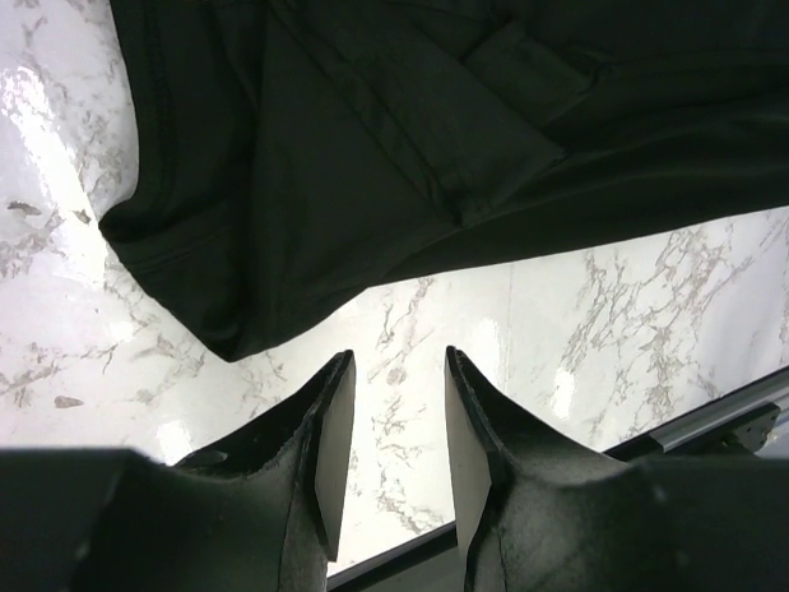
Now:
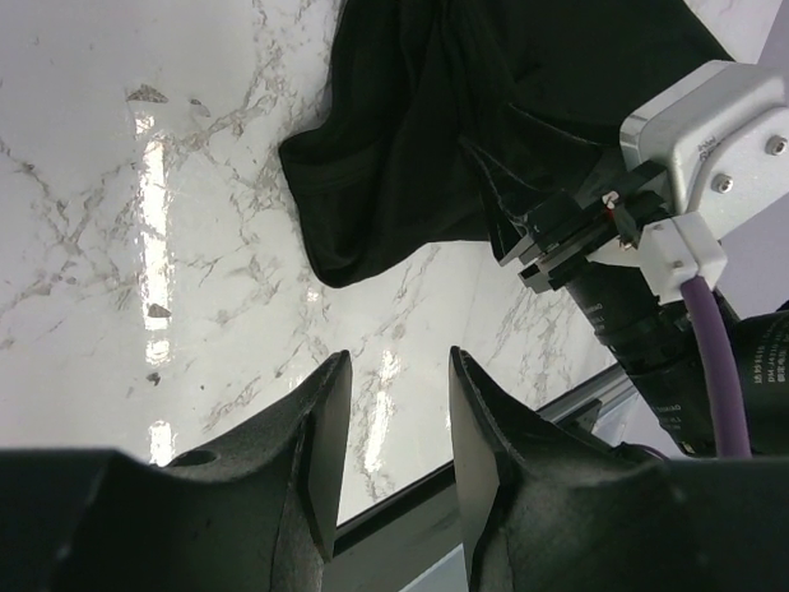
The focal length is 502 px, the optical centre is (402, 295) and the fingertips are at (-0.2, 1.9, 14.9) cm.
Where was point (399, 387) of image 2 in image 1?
[417, 428]
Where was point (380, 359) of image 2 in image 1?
[377, 406]
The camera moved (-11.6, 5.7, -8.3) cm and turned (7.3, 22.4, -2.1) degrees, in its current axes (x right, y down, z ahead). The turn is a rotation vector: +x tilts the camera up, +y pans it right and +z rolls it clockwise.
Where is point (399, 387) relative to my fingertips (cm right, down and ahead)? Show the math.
Match in image 1: (417, 428)
Lens distortion: small
Corrected for the turn = (417, 428) rotated by (-7.3, -22.4, 2.1) degrees = (201, 509)
Disparity in x = 201 − 399 = -198 px
Pixels from centre = 201 − 402 = -201 px
Depth = (focal length × move right − pixels from centre × move ahead) ÷ disparity = (502 × (-11.6) − (-201) × (-8.3)) ÷ (-198) = (-5823.2 − 1668.3) ÷ (-198) = -7491.5 ÷ (-198) = 37.8 cm
Right of the camera = (x − centre x) × depth ÷ focal length = (399 − 402) × 37.8 ÷ 502 = -0.2 cm
Down from the camera = (y − centre y) × depth ÷ focal length = (387 − 295) × 37.8 ÷ 502 = 6.9 cm
From the fingertips = (right, down, depth) − fingertips = (-0.2, 6.9, 37.8) − (-0.2, 1.9, 14.9) = (0.0, 5.0, 22.9) cm
Would the fingertips close on that exact spot? no
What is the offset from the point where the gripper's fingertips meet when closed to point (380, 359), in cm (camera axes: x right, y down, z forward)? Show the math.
Match in image 1: (377, 406)
Lens distortion: small
Corrected for the turn = (377, 406) rotated by (-7.3, -22.4, 2.1) degrees = (153, 487)
Disparity in x = 153 − 380 = -227 px
Pixels from centre = 153 − 402 = -249 px
Depth = (focal length × move right − pixels from centre × move ahead) ÷ disparity = (502 × (-11.6) − (-249) × (-8.3)) ÷ (-227) = (-5823.2 − 2066.7) ÷ (-227) = -7889.9 ÷ (-227) = 34.8 cm
Right of the camera = (x − centre x) × depth ÷ focal length = (380 − 402) × 34.8 ÷ 502 = -1.5 cm
Down from the camera = (y − centre y) × depth ÷ focal length = (359 − 295) × 34.8 ÷ 502 = 4.4 cm
From the fingertips = (right, down, depth) − fingertips = (-1.5, 4.4, 34.8) − (-0.2, 1.9, 14.9) = (-1.3, 2.5, 19.9) cm
Would the fingertips close on that exact spot? no
